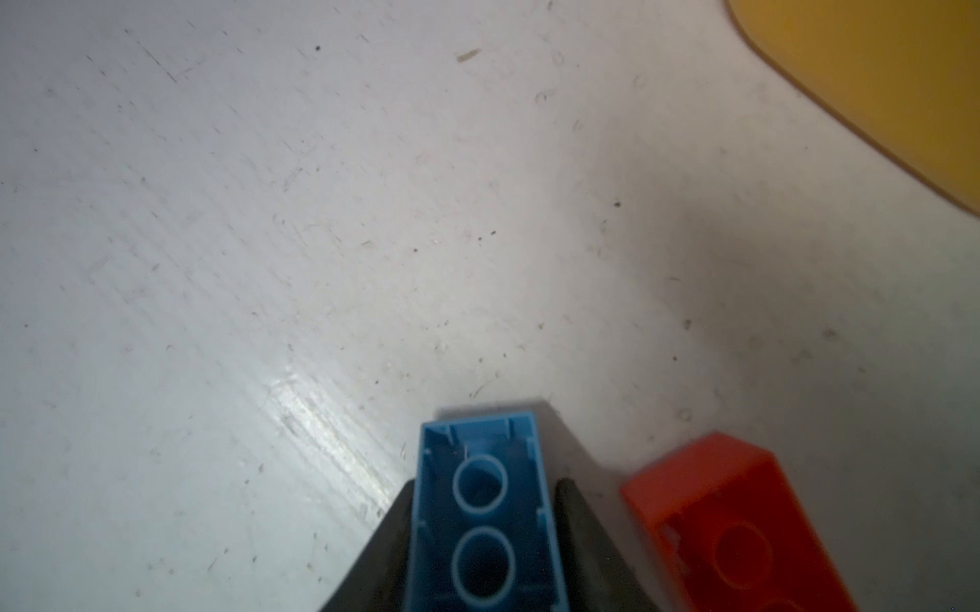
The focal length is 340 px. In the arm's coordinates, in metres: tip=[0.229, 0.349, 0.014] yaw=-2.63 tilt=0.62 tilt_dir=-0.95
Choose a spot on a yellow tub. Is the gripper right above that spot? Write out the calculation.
Yellow tub: pixel (874, 79)
Going straight down, the gripper lands at: (485, 491)
Error right in the image ≈ 0.119 m
Error up in the image ≈ 0.113 m
Image right, in the arm's axes = (cos(yaw), sin(yaw)) = (cos(-2.63), sin(-2.63)) = (-0.872, -0.490)
Image up, in the arm's axes = (-sin(yaw), cos(yaw)) = (0.490, -0.872)
Move = error right * image right + error up * image up = 0.119 * (-0.872, -0.490) + 0.113 * (0.490, -0.872) = (-0.048, -0.157) m
New position = tip + move = (0.229, 0.349) + (-0.048, -0.157) = (0.181, 0.192) m
Distance to move = sqrt((-0.048)^2 + (-0.157)^2) = 0.164 m
Lined up (within 0.02 m)? 0.164 >= 0.02, so no
